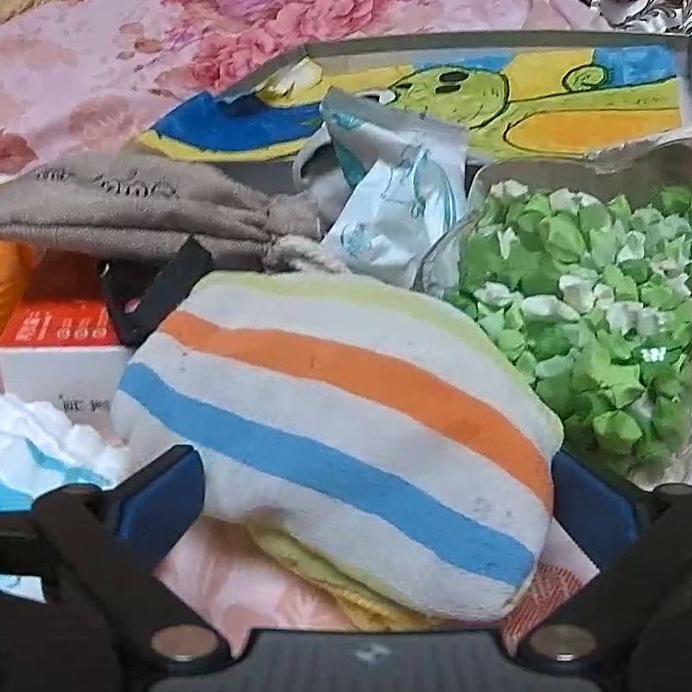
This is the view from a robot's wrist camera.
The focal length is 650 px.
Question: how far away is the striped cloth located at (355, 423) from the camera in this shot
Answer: about 146 mm

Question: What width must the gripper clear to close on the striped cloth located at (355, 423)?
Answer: about 79 mm

